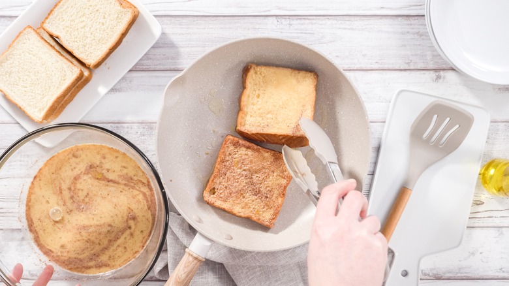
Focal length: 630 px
**Compute the depth of the gray kitchen towel at column 231, row 262 in camera coordinates.
A. 88 centimeters
B. 55 centimeters**
A

**Need depth of the sliced bread at column 248, row 181 from the camera.
A. 292 centimeters
B. 48 centimeters
C. 160 centimeters
D. 87 centimeters**
D

**how far away is the metal tongs at column 324, row 157 from the camera in this shot
A. 44 centimeters
B. 80 centimeters**
B

**What depth does the camera see the white spatula at column 429, row 149 at?
A. 43 centimeters
B. 89 centimeters**
B

**Is the separation between the spot at column 253, row 196 and the camera under 56 centimeters?
A. No
B. Yes**
A

**Based on this photo, what's the distance between the gray kitchen towel at column 231, row 262 and the spot at column 253, row 196?
A. 6 centimeters
B. 10 centimeters
C. 4 centimeters**
B

